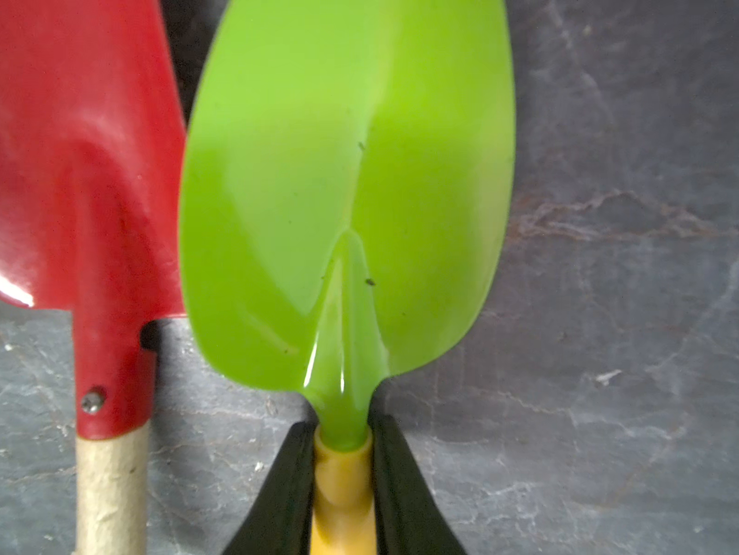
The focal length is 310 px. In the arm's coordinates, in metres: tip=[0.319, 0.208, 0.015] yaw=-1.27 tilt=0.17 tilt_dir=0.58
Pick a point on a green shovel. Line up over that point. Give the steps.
Green shovel: at (337, 168)
Spot straight below the gripper: (345, 448)
Gap right in the picture: about -0.002 m
Gap up in the picture: about 0.076 m
Picture right, in the arm's axes = (cos(yaw), sin(yaw)) = (cos(-1.27), sin(-1.27)) = (0.296, -0.955)
Picture up, in the arm's axes = (-sin(yaw), cos(yaw)) = (0.955, 0.296)
Move = gap right * picture right + gap up * picture up = -0.002 * (0.296, -0.955) + 0.076 * (0.955, 0.296) = (0.072, 0.024) m
Target = tip + move = (0.319, 0.208) + (0.072, 0.024) = (0.391, 0.232) m
Length of the move = sqrt(0.072^2 + 0.024^2) = 0.076 m
Lined up already (within 0.02 m)? 0.076 >= 0.02, so no
